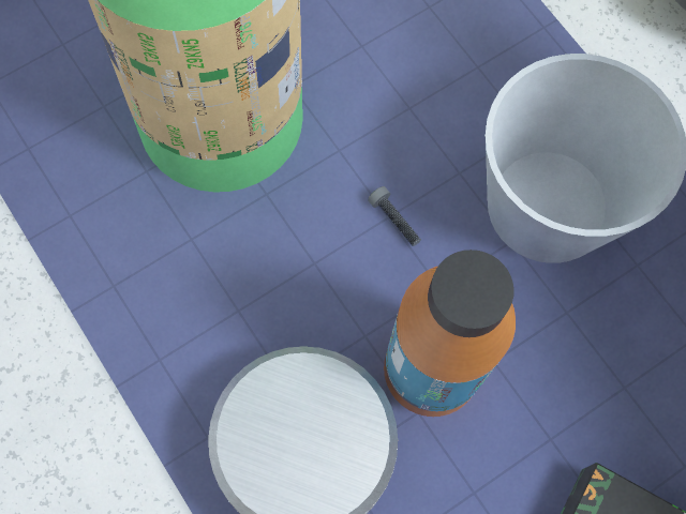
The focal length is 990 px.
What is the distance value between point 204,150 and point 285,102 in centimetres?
4.5

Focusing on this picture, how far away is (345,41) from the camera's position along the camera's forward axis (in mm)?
546

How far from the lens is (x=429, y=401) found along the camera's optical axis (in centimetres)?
44.5

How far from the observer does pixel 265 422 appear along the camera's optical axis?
1.447 ft

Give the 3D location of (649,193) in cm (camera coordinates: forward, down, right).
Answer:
(46.5, -3.0, 14.3)

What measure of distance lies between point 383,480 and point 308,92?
21.5 centimetres

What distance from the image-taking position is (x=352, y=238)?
508 mm

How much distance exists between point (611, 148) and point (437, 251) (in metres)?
0.100

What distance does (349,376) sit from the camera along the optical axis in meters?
0.449

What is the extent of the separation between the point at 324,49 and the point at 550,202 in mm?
149

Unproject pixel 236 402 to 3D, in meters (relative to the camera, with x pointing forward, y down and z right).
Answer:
(0.444, 0.065, -0.048)

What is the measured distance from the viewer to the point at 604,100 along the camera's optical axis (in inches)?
18.82

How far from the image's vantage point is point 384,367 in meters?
0.483

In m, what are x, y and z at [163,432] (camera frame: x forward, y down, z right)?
(0.473, 0.084, -0.086)

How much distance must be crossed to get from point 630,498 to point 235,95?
24.8cm

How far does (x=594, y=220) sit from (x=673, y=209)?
4.4cm

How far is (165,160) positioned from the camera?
49.4 centimetres

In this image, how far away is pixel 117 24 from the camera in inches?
14.85
